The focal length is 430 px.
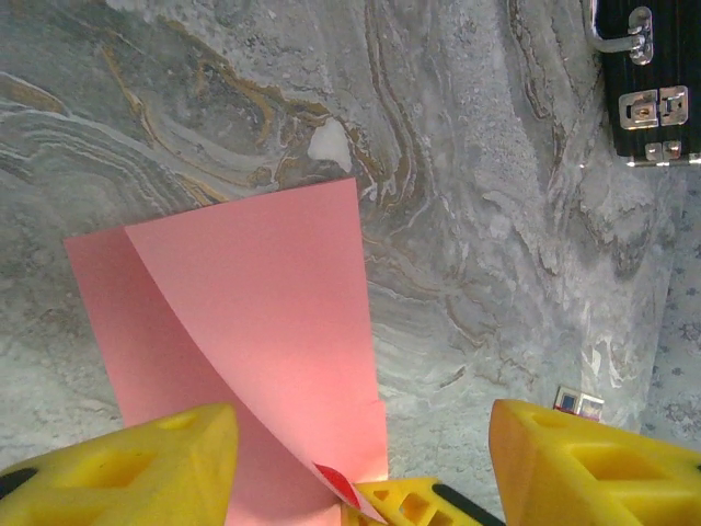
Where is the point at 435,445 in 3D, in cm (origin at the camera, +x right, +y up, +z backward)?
(4.5, -10.2, -24.0)

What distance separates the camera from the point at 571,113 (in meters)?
0.301

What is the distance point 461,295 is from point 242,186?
142 mm

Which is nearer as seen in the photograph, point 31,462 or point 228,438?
point 31,462

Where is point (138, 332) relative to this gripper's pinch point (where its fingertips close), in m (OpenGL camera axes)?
(-0.065, 0.015, -0.033)

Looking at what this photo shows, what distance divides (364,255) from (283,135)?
6.1 centimetres

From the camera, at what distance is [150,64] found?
0.391 feet

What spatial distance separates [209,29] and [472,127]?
0.142 m

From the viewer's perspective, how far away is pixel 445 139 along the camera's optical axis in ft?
0.690

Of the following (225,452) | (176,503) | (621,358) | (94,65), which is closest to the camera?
(176,503)

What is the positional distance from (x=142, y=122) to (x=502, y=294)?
21.9cm

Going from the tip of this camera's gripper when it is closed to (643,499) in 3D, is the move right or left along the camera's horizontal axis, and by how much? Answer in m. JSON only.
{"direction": "right", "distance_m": 0.037}

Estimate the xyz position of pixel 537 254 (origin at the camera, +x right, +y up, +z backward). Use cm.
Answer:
(12.4, 0.6, -29.3)

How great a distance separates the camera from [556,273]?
319 millimetres

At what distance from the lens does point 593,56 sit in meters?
0.313

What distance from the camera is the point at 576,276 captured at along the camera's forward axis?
344mm

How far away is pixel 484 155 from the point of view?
0.235 m

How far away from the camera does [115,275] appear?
12.0 centimetres

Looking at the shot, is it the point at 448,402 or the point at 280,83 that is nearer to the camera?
the point at 280,83

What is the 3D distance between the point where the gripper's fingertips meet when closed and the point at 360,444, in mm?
114

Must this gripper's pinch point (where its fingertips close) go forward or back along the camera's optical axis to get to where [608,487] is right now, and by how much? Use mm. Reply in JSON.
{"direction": "back", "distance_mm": 35}

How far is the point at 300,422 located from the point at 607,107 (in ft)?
1.112

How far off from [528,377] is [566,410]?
0.205 feet

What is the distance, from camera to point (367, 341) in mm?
190

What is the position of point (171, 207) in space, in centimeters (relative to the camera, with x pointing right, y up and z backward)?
(-5.5, 1.7, -12.8)

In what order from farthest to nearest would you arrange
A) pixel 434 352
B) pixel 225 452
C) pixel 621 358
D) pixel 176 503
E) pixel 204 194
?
pixel 621 358 > pixel 434 352 > pixel 204 194 > pixel 225 452 > pixel 176 503
